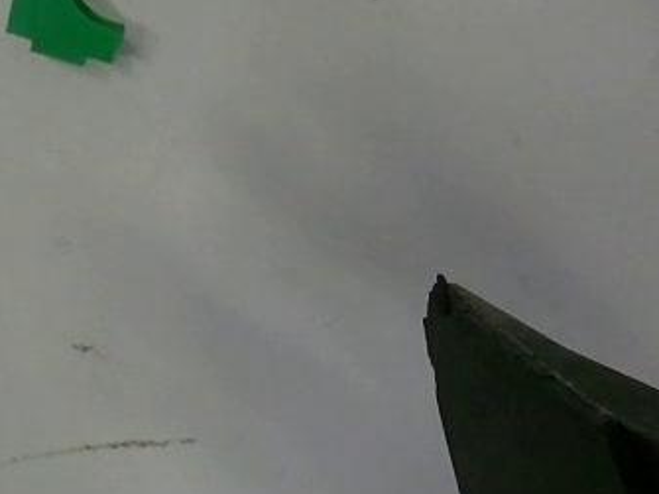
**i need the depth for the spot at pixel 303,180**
around 0.258m

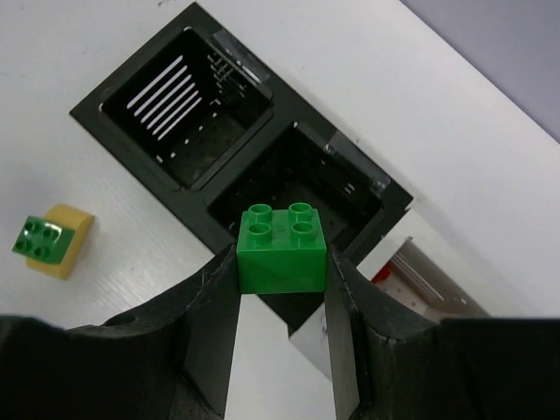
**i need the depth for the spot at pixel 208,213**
around 0.218m

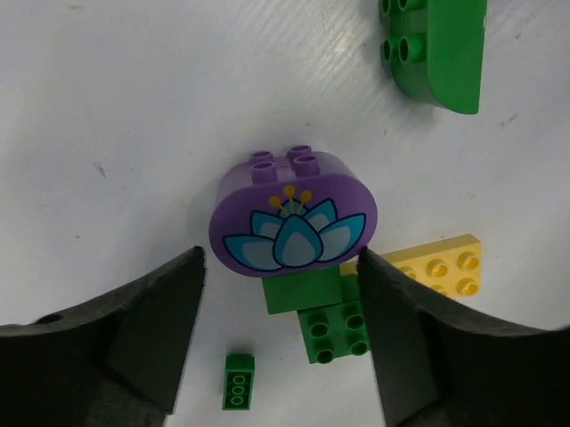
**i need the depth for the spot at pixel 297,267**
around 0.137m

